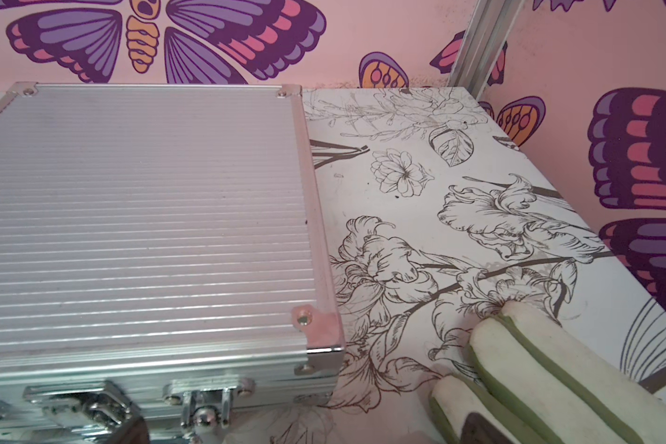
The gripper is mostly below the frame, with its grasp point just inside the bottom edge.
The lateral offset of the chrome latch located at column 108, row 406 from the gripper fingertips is 0.078 metres left.
